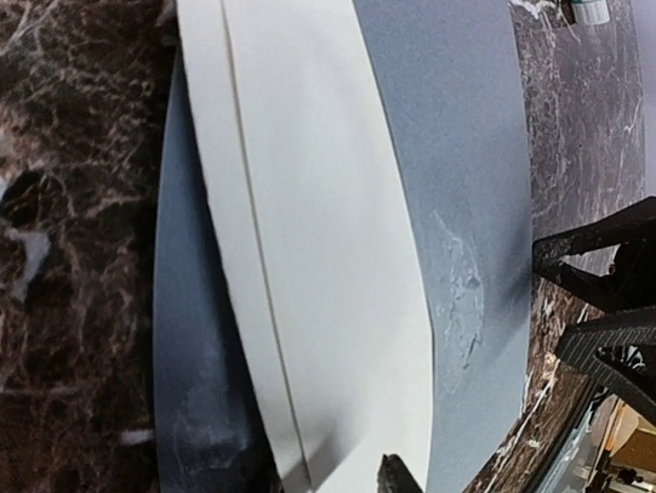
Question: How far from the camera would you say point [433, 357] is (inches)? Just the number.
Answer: 5.0

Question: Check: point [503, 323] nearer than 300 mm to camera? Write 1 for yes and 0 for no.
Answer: 1

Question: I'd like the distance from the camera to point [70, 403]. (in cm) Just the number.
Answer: 6.1

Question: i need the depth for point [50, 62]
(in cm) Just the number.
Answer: 5.2

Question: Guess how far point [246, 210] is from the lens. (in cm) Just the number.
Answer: 7.5

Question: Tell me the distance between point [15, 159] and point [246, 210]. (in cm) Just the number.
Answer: 4.2

